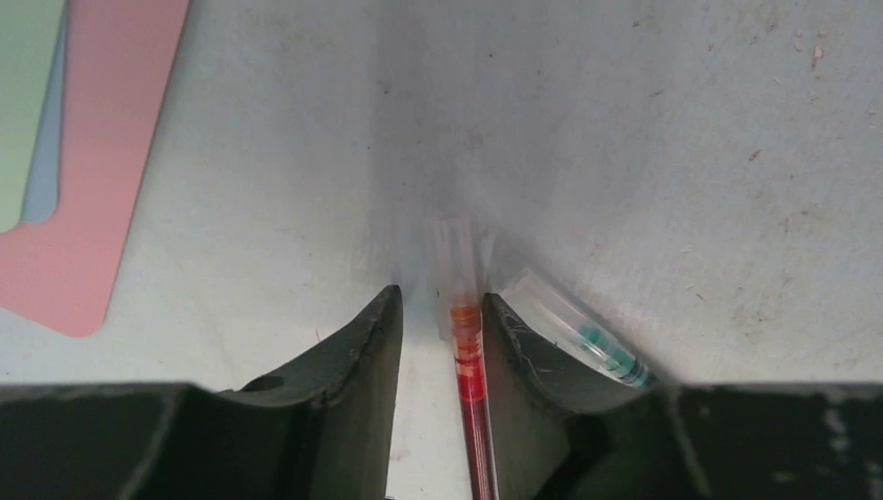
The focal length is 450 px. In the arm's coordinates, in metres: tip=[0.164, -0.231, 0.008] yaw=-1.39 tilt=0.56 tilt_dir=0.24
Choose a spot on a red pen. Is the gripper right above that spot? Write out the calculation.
Red pen: at (465, 366)
Where the gripper would land: (439, 300)
Offset right in the picture ≈ 0.010 m
Offset up in the picture ≈ -0.025 m
Picture right, in the arm's axes = (cos(yaw), sin(yaw)) = (cos(-1.39), sin(-1.39)) = (0.180, -0.984)
Picture up, in the arm's axes = (-sin(yaw), cos(yaw)) = (0.984, 0.180)
Move = offset right · picture right + offset up · picture up = 0.010 · (0.180, -0.984) + (-0.025) · (0.984, 0.180) = (-0.023, -0.014) m
New position = tip + move = (0.164, -0.231) + (-0.023, -0.014) = (0.141, -0.245) m
Distance to move = √((-0.023)² + (-0.014)²) = 0.027 m
Lined up (within 0.02 m)? 0.027 ≥ 0.02, so no
